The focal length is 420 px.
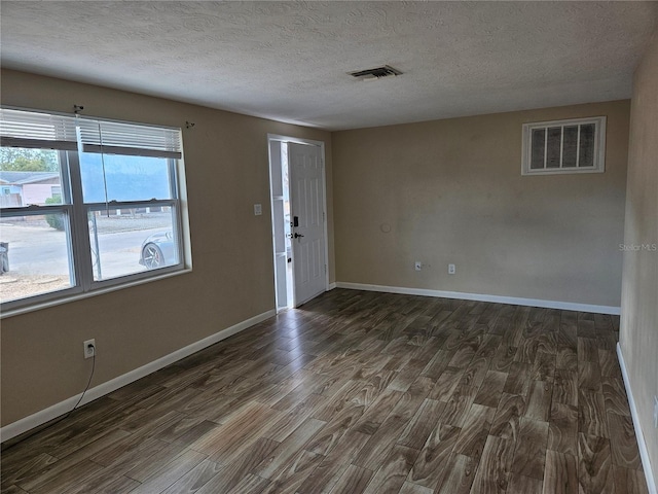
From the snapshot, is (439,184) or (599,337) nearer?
(599,337)

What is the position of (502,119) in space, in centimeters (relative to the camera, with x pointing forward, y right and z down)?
(472, 195, -143)

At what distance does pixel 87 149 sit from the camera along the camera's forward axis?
2857mm

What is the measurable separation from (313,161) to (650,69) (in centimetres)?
367

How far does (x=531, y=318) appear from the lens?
4.41 meters

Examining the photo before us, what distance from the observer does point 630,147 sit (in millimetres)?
3162

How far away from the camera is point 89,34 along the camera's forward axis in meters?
2.00

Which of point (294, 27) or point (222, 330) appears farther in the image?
point (222, 330)

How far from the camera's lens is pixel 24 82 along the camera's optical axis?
252cm

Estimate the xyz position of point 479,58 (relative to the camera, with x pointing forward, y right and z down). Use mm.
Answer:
(2580, 928, -1162)

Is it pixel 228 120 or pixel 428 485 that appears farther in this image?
pixel 228 120

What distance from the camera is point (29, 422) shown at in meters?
2.59

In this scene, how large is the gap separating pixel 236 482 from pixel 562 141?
443 cm

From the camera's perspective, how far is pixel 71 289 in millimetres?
2857

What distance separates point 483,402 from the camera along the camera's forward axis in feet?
9.12

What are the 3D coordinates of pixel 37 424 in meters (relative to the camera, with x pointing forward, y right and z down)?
(2.63, -1.83, 1.11)

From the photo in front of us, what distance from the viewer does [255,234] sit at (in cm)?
446

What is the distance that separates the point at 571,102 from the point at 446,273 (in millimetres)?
2295

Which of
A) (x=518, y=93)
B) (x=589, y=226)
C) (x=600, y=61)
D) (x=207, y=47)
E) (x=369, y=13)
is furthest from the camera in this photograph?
(x=589, y=226)

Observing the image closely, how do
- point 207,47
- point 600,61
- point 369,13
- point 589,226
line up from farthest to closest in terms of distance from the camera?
point 589,226 → point 600,61 → point 207,47 → point 369,13

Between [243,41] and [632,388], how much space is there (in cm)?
308

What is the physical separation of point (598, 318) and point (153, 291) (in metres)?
4.34

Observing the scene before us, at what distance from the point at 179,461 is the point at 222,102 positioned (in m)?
2.77
